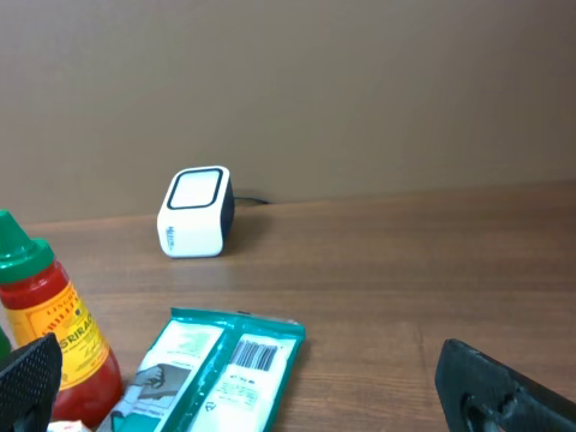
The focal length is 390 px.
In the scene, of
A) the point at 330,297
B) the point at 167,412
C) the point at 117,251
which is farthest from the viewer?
the point at 117,251

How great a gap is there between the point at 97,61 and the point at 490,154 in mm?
597

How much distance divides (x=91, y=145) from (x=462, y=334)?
595 mm

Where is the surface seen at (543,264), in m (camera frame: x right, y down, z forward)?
(0.261, 0.050, 0.426)

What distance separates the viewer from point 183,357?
0.326m

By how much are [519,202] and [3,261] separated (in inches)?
23.21

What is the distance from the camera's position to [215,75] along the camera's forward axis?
56.2cm

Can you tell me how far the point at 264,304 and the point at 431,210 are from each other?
285mm

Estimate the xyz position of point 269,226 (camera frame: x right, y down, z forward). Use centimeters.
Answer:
(-2.9, 1.5, 57.7)

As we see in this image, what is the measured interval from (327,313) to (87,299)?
293 mm

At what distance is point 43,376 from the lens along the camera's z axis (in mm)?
83

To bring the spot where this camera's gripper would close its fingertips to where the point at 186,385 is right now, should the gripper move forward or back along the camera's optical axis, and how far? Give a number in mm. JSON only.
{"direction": "forward", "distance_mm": 204}

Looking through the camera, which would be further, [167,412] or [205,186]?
[205,186]

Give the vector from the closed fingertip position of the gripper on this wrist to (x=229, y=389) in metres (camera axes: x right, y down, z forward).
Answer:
(-0.035, 0.098, 0.201)

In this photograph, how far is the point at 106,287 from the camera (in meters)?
0.475

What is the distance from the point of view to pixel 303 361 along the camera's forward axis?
1.109ft

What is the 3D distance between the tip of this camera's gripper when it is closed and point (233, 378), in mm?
233

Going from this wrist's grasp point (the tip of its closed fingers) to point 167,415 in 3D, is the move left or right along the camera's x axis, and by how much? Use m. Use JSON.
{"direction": "left", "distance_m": 0.078}

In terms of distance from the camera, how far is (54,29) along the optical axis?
545 millimetres

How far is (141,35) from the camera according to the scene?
54.2 centimetres

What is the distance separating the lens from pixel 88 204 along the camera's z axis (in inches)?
26.62

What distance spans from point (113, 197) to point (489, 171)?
609mm

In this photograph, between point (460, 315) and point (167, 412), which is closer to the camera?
point (167, 412)

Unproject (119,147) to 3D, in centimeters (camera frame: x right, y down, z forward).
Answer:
(-28.1, -11.5, 62.3)

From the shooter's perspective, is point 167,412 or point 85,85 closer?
point 167,412

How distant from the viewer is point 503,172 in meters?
0.599

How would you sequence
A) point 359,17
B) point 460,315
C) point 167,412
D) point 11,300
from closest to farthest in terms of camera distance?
point 11,300 → point 167,412 → point 460,315 → point 359,17
